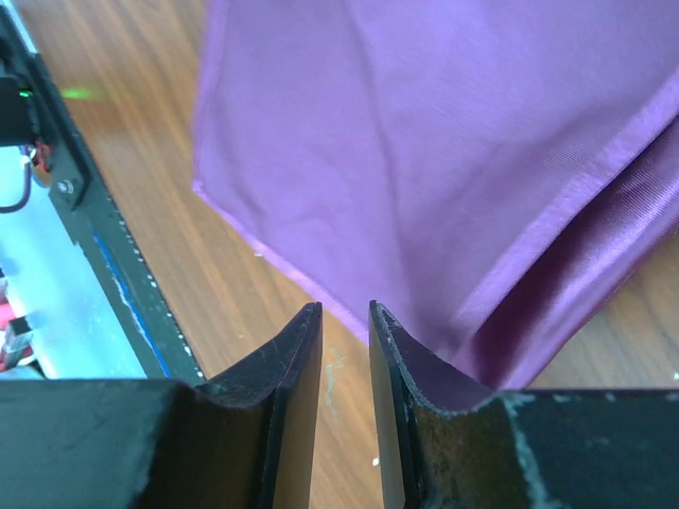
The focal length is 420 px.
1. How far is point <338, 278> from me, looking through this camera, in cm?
22.9 cm
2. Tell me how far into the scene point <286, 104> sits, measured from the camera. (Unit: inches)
8.4 in
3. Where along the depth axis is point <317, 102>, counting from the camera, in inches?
8.0 in
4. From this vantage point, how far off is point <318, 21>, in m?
0.189 m
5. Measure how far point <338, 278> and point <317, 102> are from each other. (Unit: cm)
9.1 cm
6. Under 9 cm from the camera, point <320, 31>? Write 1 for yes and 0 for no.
0
